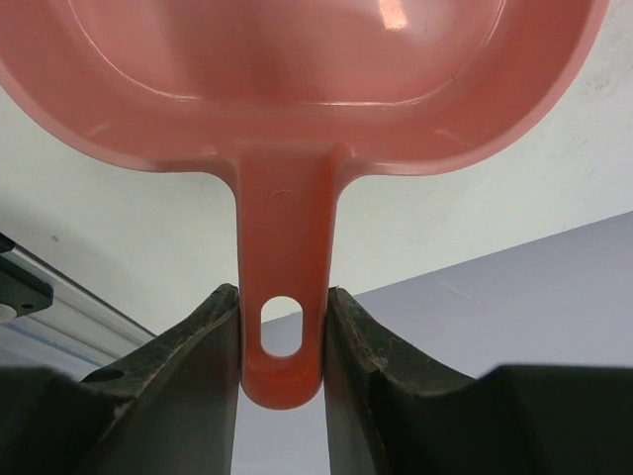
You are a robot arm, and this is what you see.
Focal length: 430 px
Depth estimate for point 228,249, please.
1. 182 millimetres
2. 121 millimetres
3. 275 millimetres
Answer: 3
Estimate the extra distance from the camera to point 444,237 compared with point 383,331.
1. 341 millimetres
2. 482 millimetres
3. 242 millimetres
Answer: 3
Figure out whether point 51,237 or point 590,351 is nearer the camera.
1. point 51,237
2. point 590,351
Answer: 1
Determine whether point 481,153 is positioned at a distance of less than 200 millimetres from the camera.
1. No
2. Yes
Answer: 2
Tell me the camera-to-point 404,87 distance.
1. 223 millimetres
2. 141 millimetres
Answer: 2
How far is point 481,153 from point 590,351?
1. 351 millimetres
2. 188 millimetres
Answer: 1
